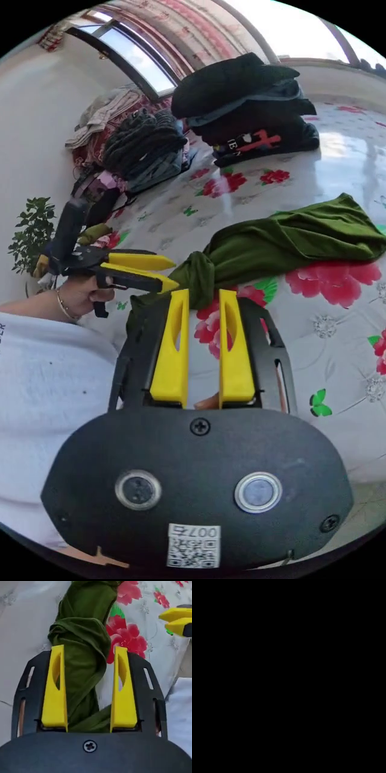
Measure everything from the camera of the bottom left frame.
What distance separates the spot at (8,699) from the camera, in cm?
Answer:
around 20.3 cm
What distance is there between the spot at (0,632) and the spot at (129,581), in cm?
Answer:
around 41.9 cm
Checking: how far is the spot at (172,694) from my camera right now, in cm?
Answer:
around 33.5 cm
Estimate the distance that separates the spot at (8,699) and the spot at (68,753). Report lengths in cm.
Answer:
around 20.9 cm
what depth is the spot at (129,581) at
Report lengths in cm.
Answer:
around 34.8 cm
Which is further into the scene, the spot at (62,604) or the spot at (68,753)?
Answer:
the spot at (62,604)
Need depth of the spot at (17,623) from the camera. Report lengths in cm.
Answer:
around 21.7 cm
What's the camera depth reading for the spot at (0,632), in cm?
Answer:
around 20.3 cm
